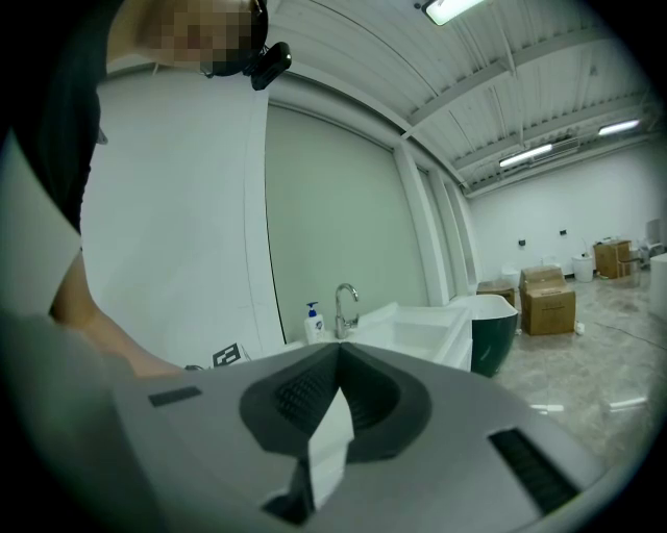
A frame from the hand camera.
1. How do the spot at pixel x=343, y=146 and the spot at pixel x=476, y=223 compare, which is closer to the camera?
the spot at pixel x=343, y=146
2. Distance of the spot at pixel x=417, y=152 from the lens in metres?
1.9 meters
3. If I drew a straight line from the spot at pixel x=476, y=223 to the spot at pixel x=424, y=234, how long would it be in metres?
3.3 meters
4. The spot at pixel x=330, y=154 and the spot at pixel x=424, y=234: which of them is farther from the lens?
the spot at pixel x=424, y=234
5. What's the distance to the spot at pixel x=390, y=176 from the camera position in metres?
1.6 meters
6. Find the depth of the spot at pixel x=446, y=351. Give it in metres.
0.4 meters
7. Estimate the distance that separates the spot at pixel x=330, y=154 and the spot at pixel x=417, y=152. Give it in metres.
1.6 meters
